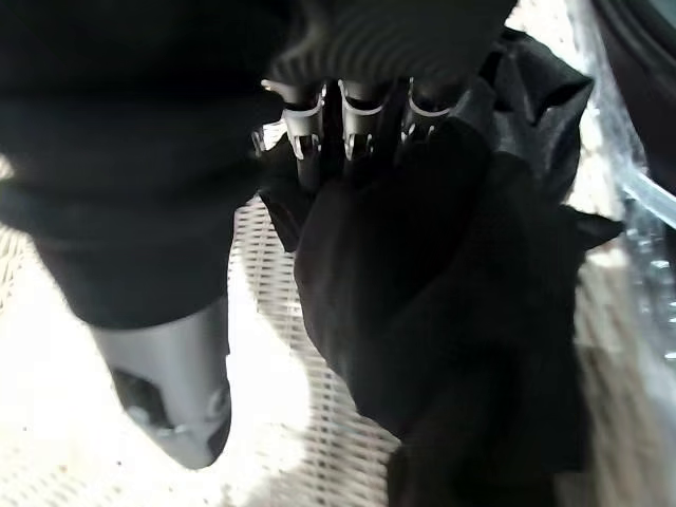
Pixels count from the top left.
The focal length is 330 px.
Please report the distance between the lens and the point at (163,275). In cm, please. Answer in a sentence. In camera coordinates, the point at (163,275) has a depth of 7.1 centimetres.
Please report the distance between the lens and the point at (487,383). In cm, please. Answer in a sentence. In camera coordinates, the point at (487,383) has a depth of 9.4 centimetres.
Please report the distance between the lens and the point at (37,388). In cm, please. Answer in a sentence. In camera coordinates, the point at (37,388) has a depth of 24.1 centimetres.
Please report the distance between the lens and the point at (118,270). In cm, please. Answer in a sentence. In camera coordinates, the point at (118,270) has a depth of 6.8 centimetres.
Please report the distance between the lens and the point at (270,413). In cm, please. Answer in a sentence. In camera coordinates, the point at (270,413) has a depth of 20.1 centimetres.
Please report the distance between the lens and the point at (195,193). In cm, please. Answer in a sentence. In camera coordinates, the point at (195,193) has a depth of 6.2 centimetres.
